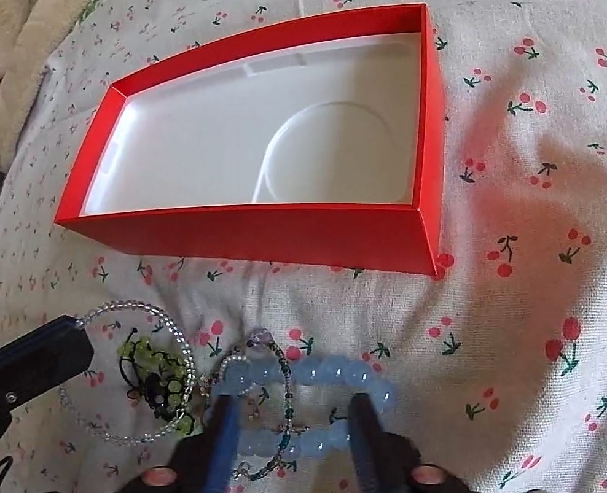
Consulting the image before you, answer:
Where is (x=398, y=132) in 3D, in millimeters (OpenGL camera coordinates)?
(32, 40, -124)

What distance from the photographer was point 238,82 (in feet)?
0.55

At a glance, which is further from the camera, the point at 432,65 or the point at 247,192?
the point at 247,192

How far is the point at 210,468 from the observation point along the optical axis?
2.96 inches

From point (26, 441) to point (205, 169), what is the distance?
0.27 m

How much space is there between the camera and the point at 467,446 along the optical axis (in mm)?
103

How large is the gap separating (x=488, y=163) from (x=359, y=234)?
74mm

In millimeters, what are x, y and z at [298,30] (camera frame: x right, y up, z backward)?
(-1, 95, -146)

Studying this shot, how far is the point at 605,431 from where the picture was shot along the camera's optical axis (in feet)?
0.29

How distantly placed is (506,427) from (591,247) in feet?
0.21

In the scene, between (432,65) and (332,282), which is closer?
(432,65)

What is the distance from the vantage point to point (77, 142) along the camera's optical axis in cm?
29.0

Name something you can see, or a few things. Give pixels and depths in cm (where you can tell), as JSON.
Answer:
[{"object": "clear-bead bracelet", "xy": [169, 321]}, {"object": "pale blue bead bracelet", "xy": [324, 371]}, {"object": "open red box", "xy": [255, 239], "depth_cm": 14.2}, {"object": "thin dark-bead strand", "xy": [284, 374]}, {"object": "green-bead bracelet", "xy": [164, 368]}, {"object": "bedspread", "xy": [599, 244], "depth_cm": 9.7}]

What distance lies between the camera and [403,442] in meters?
0.08

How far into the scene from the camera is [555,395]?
0.09m

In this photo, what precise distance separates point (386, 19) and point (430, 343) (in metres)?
0.13

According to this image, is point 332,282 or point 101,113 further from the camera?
point 101,113

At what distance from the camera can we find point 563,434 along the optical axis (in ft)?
0.30
